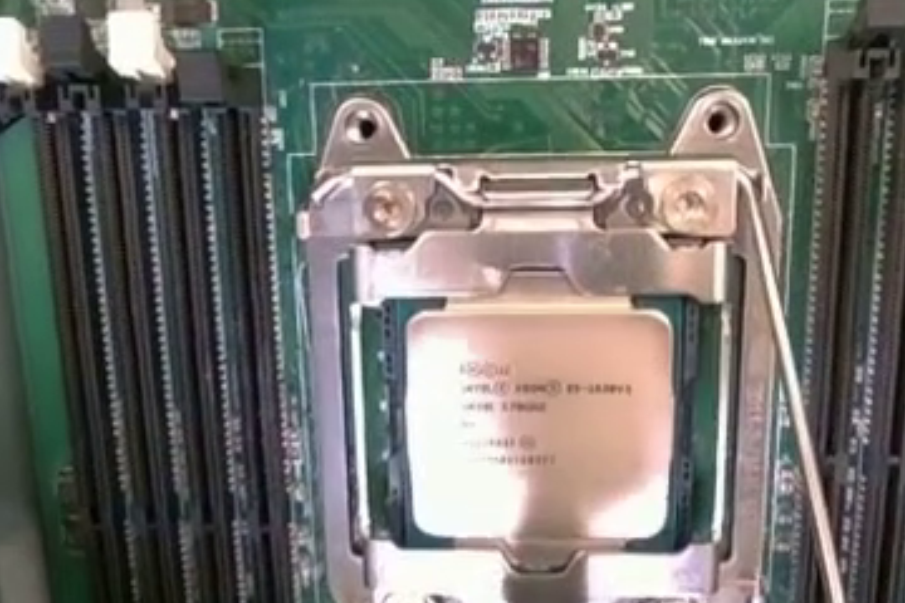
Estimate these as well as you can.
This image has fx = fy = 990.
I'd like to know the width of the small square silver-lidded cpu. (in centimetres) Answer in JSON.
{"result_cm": 4.3}
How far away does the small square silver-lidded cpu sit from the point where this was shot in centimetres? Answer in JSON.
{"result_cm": 15.9}
